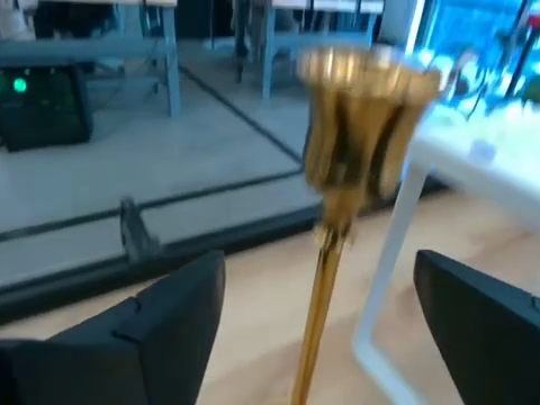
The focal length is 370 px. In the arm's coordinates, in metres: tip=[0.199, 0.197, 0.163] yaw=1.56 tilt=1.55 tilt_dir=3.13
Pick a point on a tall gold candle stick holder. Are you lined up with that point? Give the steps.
Tall gold candle stick holder: pixel (345, 179)
Going straight down, the gripper lands at: (323, 270)
Offset right in the picture ≈ -0.001 m
Offset up in the picture ≈ -0.011 m, ignoring height (the point only appears above the landing spot because of the viewpoint)
Picture right, in the arm's axes = (cos(yaw), sin(yaw)) = (cos(1.56), sin(1.56)) = (0.011, 1.000)
Picture up, in the arm's axes = (-sin(yaw), cos(yaw)) = (-1.000, 0.011)
Move = offset right · picture right + offset up · picture up = -0.001 · (0.011, 1.000) + (-0.011) · (-1.000, 0.011) = (0.011, -0.001) m
Target = tip + move = (0.199, 0.197) + (0.011, -0.001) = (0.210, 0.196) m
Distance to move = √(0.011² + (-0.001)²) = 0.011 m
Lined up (within 0.02 m)? 0.011 < 0.02, so yes
